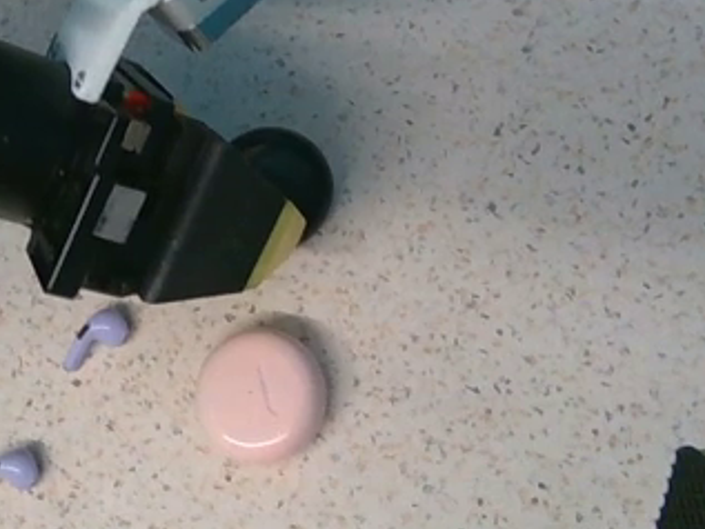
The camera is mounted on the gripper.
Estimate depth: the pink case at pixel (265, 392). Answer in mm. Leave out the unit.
320
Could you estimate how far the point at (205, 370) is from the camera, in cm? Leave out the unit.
33
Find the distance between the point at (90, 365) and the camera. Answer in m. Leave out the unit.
0.36
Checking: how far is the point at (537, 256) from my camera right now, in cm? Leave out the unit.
33
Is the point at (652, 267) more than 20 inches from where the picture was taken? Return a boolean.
false
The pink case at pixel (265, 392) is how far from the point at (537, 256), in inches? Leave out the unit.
4
